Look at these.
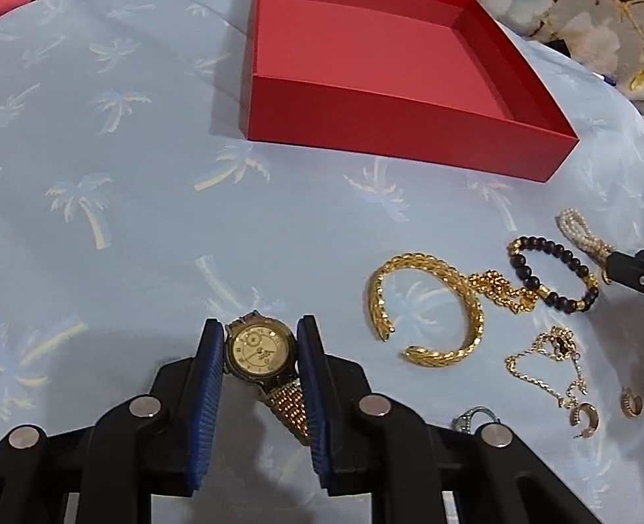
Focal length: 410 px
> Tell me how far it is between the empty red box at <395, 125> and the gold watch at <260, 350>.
Looks like 174 millimeters.
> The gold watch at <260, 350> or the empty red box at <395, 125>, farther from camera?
The empty red box is further away.
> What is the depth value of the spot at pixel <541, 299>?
Roughly 214 millimeters from the viewpoint.
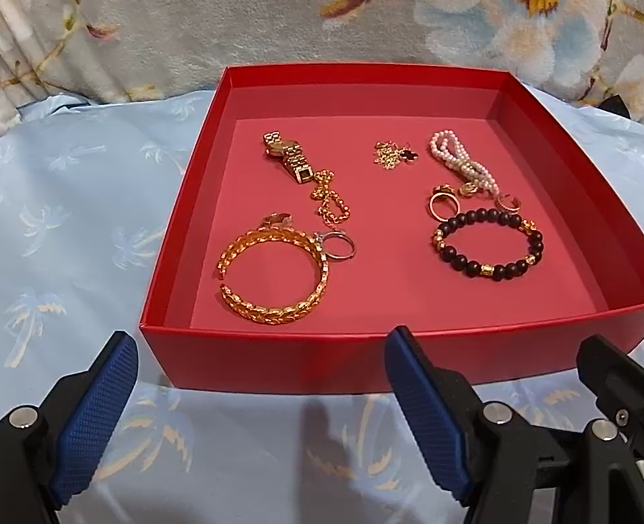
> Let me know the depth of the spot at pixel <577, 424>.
152 millimeters from the camera.
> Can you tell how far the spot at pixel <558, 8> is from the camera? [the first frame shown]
427 millimeters.
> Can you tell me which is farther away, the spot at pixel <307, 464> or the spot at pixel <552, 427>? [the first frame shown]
The spot at pixel <552, 427> lies farther out.
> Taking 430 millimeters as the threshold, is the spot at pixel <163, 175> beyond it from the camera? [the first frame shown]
no
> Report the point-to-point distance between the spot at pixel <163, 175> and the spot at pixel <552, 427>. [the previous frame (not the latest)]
The distance is about 242 millimeters.
